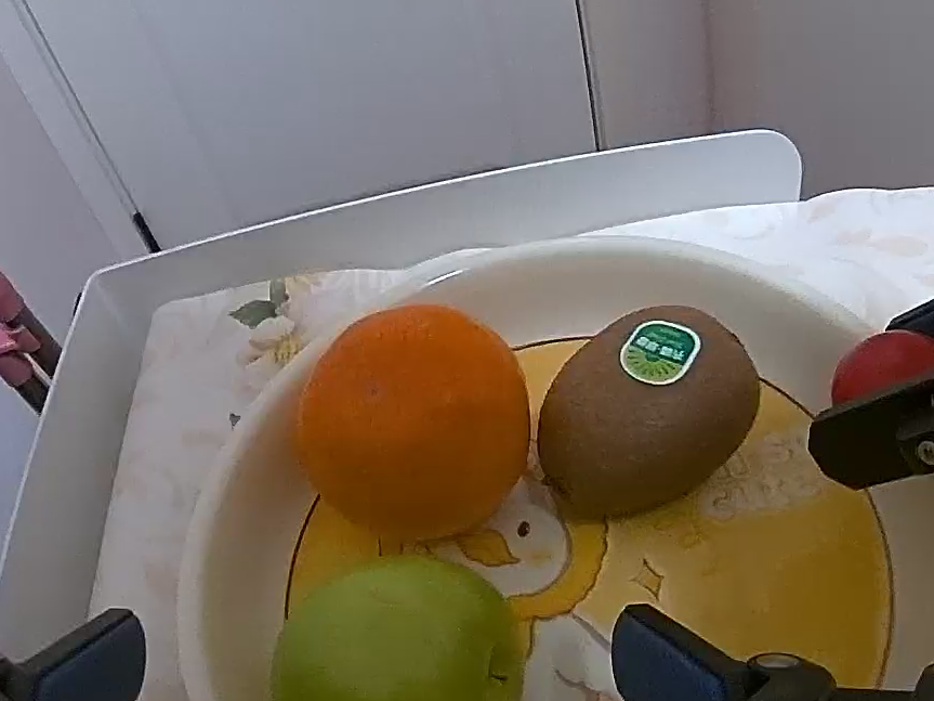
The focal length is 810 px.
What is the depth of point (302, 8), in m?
1.008
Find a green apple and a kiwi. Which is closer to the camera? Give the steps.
Green apple: at (396, 661), depth ≈ 15.4 cm
Kiwi: at (655, 402), depth ≈ 18.8 cm
Depths: 15.4 < 18.8
Answer: green apple
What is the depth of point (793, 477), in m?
0.202
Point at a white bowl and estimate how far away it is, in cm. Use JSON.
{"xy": [564, 289], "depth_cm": 24.4}
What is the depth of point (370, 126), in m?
1.167
